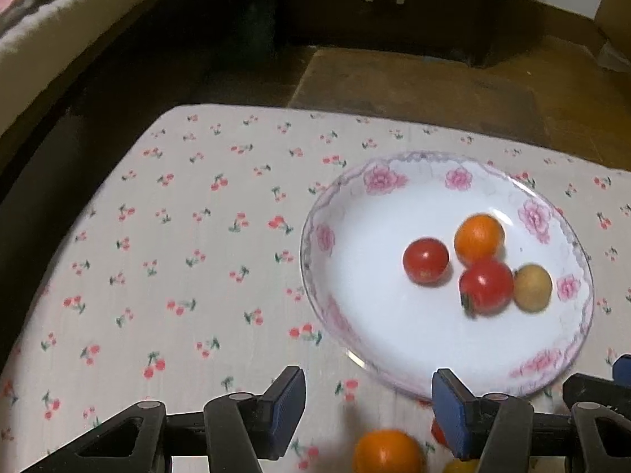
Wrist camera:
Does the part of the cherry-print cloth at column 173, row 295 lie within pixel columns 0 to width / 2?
yes

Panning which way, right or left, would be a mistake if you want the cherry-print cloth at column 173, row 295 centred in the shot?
right

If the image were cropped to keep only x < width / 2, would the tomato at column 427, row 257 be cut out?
yes

